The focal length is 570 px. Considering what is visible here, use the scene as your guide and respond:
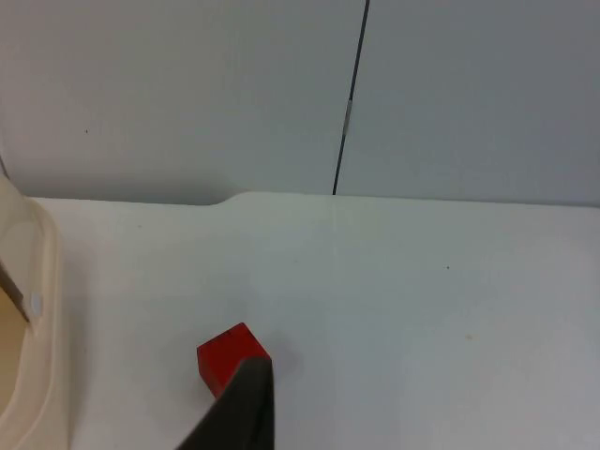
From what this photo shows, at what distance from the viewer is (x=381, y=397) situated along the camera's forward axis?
548 millimetres

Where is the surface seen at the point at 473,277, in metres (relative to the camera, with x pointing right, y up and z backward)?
(0.200, -0.042, -0.658)

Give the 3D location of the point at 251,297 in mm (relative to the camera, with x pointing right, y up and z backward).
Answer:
(-51, -61, -616)

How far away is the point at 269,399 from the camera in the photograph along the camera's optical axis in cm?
9.7

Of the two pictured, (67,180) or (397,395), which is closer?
(397,395)

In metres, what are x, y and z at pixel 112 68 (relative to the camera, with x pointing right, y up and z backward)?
(-0.190, 0.177, -0.590)

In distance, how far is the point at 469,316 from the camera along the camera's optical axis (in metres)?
0.621

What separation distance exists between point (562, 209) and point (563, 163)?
0.077 metres

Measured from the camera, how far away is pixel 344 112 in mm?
634

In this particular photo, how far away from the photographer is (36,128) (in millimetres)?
648

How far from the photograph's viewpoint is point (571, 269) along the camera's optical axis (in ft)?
2.225

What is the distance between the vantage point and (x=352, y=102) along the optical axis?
2.047 feet

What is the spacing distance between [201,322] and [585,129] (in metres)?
0.480

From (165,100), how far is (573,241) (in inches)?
20.19

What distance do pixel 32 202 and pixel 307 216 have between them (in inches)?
12.66

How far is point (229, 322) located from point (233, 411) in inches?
20.06

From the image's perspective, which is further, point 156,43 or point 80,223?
point 80,223

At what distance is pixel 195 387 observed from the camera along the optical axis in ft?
1.777

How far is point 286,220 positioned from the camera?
0.698 metres

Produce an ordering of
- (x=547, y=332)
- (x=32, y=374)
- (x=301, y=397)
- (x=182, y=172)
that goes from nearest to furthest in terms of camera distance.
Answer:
(x=32, y=374)
(x=301, y=397)
(x=547, y=332)
(x=182, y=172)

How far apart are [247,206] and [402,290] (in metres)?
0.217

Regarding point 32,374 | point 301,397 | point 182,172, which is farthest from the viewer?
point 182,172

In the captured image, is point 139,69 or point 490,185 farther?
point 490,185
